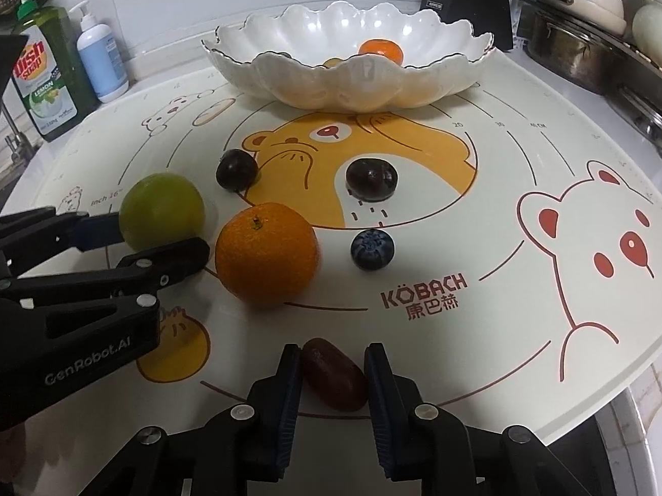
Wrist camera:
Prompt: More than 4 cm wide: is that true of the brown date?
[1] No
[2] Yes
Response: 1

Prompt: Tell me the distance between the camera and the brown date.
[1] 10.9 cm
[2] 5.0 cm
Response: 1

